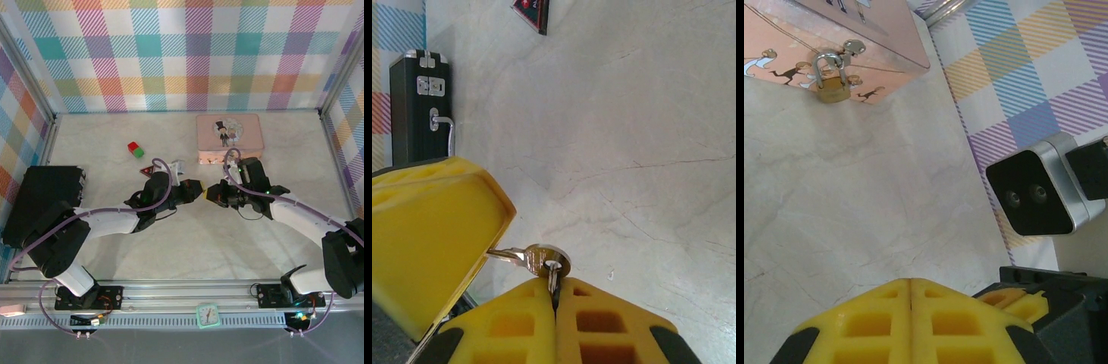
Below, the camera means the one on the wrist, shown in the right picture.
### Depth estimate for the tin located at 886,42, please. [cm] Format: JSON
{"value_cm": 27.0}

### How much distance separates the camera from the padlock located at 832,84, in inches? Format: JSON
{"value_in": 10.9}

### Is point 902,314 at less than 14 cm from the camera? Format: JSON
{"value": true}

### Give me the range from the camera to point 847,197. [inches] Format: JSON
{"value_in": 11.1}

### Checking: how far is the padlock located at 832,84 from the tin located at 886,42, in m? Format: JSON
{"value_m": 0.064}

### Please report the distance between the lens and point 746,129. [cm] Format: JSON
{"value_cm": 21.7}

